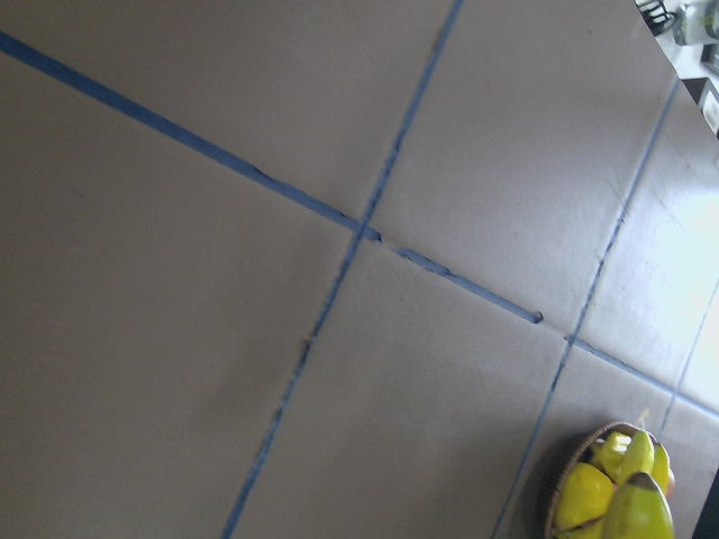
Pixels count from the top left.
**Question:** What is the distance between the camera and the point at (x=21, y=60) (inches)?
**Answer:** In camera coordinates, the point at (x=21, y=60) has a depth of 11.5 in.

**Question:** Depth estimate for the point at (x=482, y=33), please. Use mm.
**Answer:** The point at (x=482, y=33) sits 494 mm from the camera.

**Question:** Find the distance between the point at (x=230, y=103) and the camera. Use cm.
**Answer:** Seen from the camera, the point at (x=230, y=103) lies at a depth of 36.7 cm.

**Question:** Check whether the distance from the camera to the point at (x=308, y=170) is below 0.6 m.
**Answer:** Yes

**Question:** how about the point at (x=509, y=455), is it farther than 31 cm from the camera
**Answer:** Yes

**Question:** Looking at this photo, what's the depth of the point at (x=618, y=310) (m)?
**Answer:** The z-distance from the camera to the point at (x=618, y=310) is 0.754 m.

